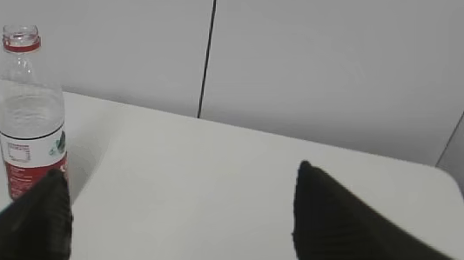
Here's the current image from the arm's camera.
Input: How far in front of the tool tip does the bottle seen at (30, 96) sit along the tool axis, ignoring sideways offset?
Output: It's 26.7 centimeters.
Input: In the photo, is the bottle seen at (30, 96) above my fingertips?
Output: Yes.
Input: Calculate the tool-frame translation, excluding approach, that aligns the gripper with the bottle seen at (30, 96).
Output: You'd move 13.6 centimeters left and 8.2 centimeters down.
